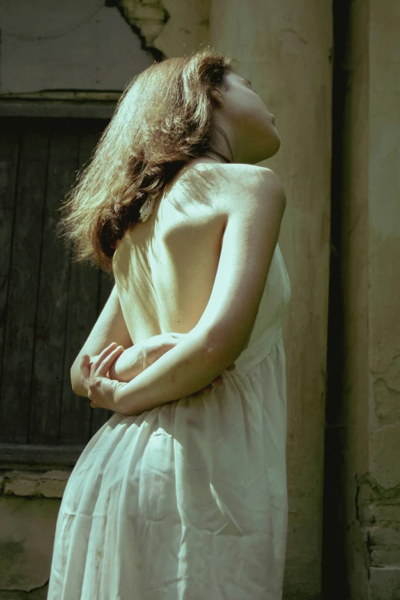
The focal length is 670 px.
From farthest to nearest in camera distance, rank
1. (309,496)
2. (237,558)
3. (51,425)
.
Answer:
(51,425), (309,496), (237,558)

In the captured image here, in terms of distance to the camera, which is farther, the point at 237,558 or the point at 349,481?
the point at 349,481

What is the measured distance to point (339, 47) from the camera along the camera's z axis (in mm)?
3170

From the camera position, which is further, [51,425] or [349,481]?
[51,425]

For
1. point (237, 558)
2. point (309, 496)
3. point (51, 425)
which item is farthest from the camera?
point (51, 425)

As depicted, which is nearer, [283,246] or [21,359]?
[283,246]

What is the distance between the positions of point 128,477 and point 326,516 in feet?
6.56

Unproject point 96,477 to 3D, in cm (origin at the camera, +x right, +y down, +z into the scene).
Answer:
(-18, 32, 120)

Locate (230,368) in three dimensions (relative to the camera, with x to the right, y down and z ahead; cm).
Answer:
(6, 13, 123)

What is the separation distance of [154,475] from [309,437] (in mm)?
1676

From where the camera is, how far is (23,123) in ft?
11.6

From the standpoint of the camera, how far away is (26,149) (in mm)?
3541

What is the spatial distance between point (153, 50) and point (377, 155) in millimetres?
1397

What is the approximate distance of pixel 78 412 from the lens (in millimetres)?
3338

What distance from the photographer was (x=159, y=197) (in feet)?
4.45

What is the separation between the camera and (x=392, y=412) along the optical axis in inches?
99.6

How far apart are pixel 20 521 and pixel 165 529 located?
2249 mm

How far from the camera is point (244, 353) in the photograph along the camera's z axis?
1.28 meters

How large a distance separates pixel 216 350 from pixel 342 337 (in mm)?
1874

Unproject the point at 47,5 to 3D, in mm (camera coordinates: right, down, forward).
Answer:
(-797, -1541, 3529)

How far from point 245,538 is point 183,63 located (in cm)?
100

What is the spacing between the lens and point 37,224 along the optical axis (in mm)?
3490

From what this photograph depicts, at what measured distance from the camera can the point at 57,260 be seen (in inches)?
136
